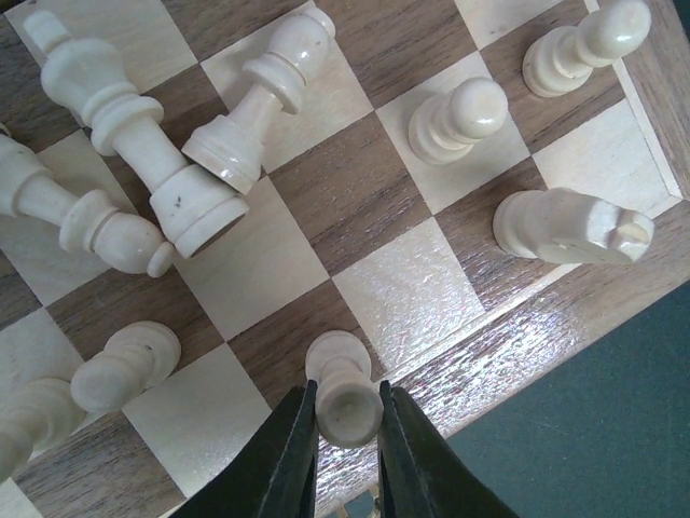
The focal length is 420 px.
Q1. Checking: how far is the point at 3,198 from my camera right now?
1: 5 in 2: 3 in
A1. 2

Q2. Is it the case that the point at 414,226 lies farther from the camera than the pawn at 339,376?
1: No 2: Yes
A2. 2

Q3. What's the camera depth reading for the point at 116,346?
1: 4 in 2: 2 in
A3. 1

Q4. Which has the lower depth value, the point at 301,426 or the point at 322,179?
1: the point at 322,179 2: the point at 301,426
A4. 2

Q5. Of the point at 4,103 and the point at 399,440, which is a longer way from the camera?
1: the point at 399,440 2: the point at 4,103
A5. 2

